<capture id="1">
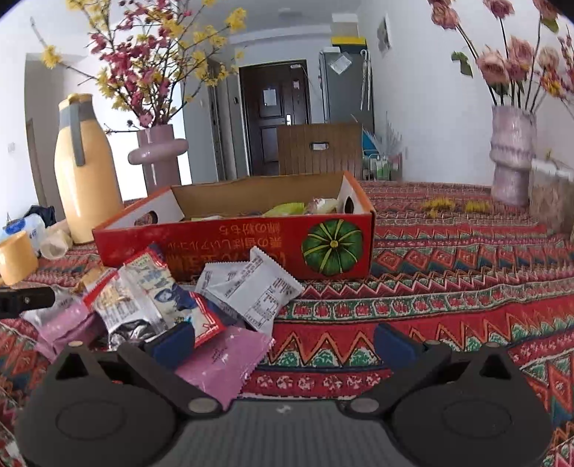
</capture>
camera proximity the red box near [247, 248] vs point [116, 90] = the red box near [247, 248]
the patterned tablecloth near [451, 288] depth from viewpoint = 23.6 centimetres
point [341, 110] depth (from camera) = 284.2 centimetres
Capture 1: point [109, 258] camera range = 28.7 centimetres
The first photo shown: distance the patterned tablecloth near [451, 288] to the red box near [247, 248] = 20.8 centimetres
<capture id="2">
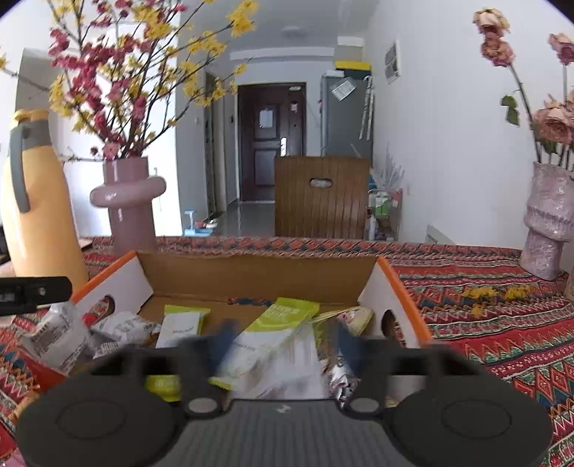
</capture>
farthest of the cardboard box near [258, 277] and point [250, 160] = point [250, 160]
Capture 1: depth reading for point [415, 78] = 137.6 centimetres
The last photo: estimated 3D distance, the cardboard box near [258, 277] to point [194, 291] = 9.2 centimetres
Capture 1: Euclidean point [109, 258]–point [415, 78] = 179.3 centimetres
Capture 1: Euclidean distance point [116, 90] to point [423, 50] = 151.3 centimetres
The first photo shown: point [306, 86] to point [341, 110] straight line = 185.7 centimetres
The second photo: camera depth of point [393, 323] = 23.1 centimetres
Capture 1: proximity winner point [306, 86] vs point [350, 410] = point [350, 410]
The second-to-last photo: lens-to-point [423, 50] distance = 114.8 centimetres
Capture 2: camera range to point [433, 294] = 36.1 centimetres
